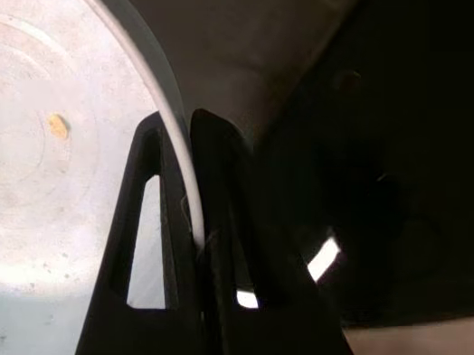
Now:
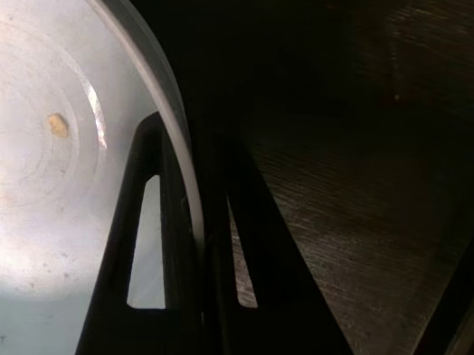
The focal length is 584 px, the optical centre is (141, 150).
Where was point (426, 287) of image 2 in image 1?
[267, 112]
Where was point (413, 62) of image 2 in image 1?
[285, 11]
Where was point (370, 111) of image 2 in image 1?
[263, 27]
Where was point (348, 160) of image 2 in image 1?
[249, 46]
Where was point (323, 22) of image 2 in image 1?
out of view
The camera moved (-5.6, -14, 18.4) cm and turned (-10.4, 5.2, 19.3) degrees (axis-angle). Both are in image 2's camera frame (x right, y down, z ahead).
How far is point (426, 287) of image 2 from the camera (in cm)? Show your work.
Same point in image 1: (267, 112)
Lens distortion: small
Without the rotation = (267, 112) rotated by (10.4, -5.2, -19.3) degrees = (179, -26)
Disparity in y = -26 - 287 = -313 px
Pixels from centre = -26 - 150 = -176 px
Depth = (focal length * move down - pixels from centre * move ahead) / disparity = (584 * (-14) - (-176) * 18.4) / (-313) = (-8176 - (-3238.4)) / (-313) = -4937.6 / (-313) = 15.8 cm
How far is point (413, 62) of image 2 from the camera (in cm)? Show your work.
Same point in image 1: (285, 11)
Lens distortion: small
Without the rotation = (285, 11) rotated by (10.4, -5.2, -19.3) degrees = (164, -137)
Disparity in x = 164 - 413 = -249 px
Pixels from centre = 164 - 141 = 23 px
Depth = (focal length * move right - pixels from centre * move ahead) / disparity = (584 * (-5.6) - 23 * 18.4) / (-249) = (-3270.4 - 423.2) / (-249) = -3693.6 / (-249) = 14.8 cm
